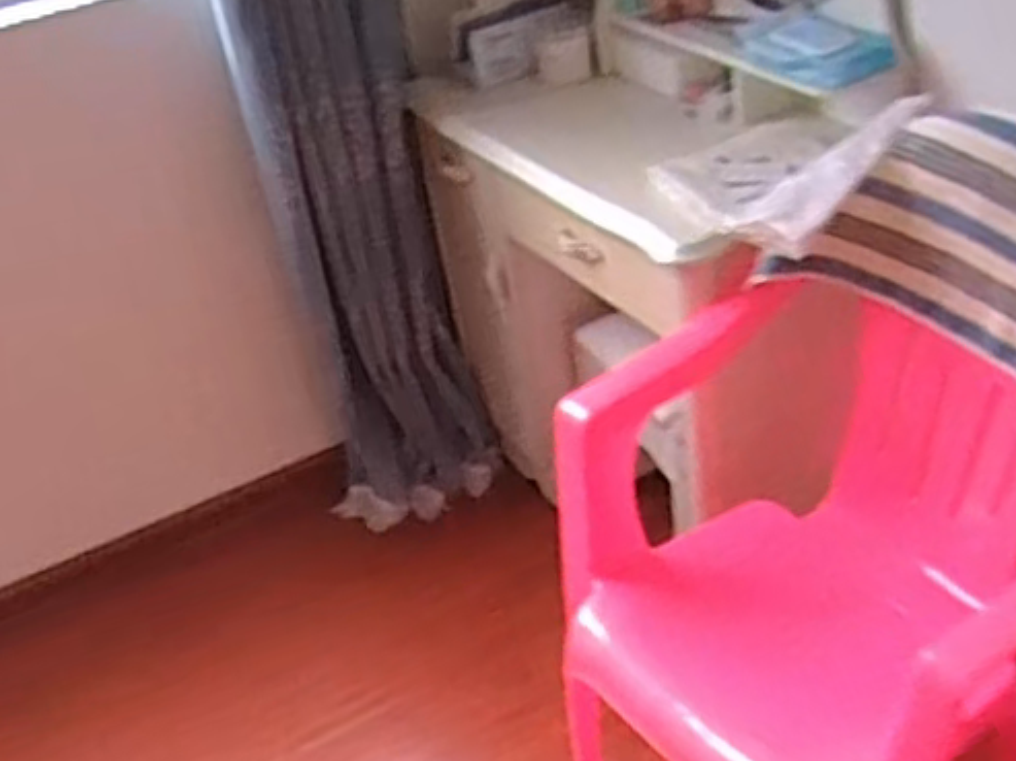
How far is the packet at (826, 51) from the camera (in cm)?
136.6
